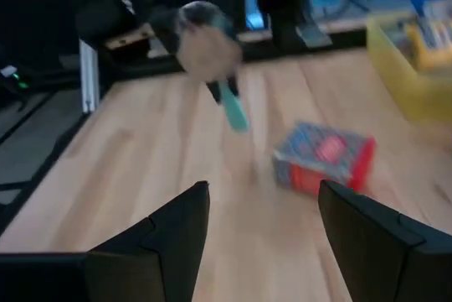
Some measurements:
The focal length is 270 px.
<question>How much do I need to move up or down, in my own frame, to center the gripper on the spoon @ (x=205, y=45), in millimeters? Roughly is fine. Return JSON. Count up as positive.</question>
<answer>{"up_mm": 57}</answer>
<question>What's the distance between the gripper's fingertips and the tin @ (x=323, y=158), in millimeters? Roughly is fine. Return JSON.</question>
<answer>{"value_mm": 154}</answer>
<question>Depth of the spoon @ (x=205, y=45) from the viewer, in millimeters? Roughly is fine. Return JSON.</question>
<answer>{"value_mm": 202}</answer>
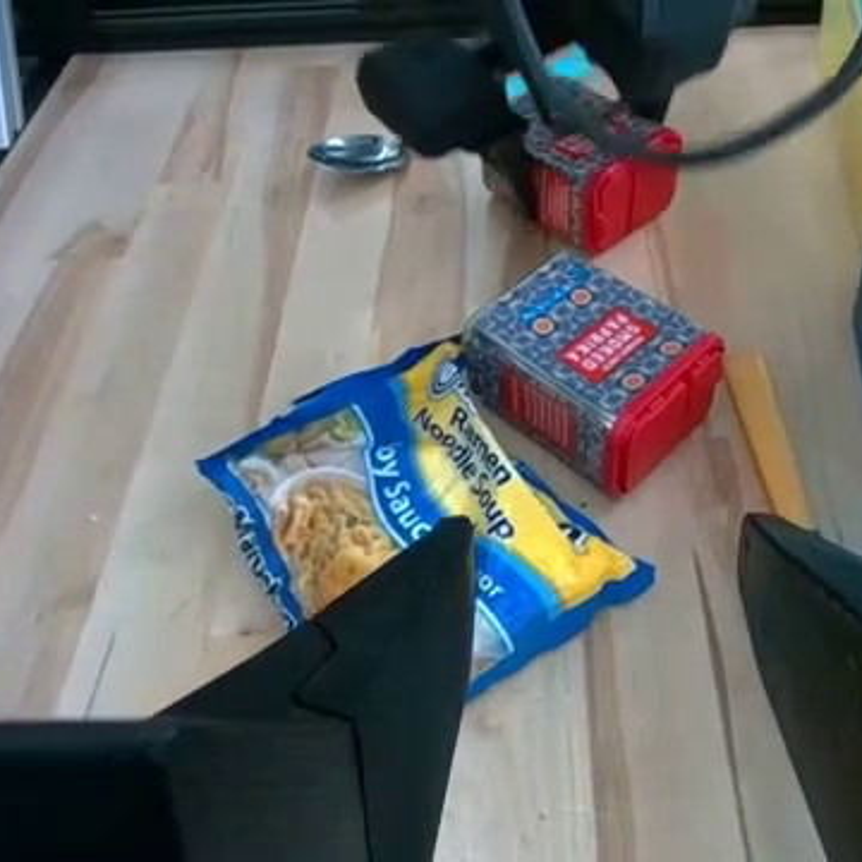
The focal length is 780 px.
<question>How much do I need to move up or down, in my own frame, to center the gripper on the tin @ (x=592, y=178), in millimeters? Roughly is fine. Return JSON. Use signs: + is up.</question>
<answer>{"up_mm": 37}</answer>
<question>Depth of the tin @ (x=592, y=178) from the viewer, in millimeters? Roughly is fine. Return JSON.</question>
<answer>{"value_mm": 361}</answer>
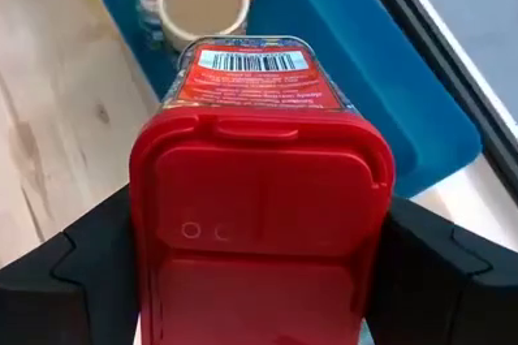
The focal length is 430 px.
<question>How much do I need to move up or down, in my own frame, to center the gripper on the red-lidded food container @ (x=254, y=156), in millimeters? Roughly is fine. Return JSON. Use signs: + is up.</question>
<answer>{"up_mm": 26}</answer>
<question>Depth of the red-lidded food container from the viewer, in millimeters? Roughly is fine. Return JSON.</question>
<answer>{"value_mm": 72}</answer>
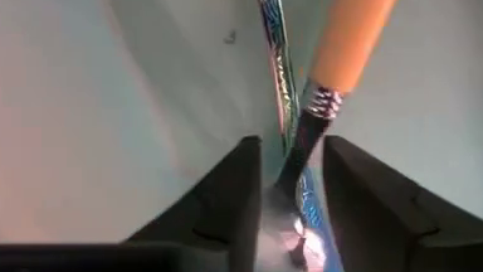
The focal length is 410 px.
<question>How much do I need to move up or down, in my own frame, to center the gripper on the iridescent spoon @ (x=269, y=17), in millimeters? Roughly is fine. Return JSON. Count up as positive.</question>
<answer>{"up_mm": 34}</answer>
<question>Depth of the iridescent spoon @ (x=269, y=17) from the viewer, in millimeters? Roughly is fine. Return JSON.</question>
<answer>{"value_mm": 116}</answer>
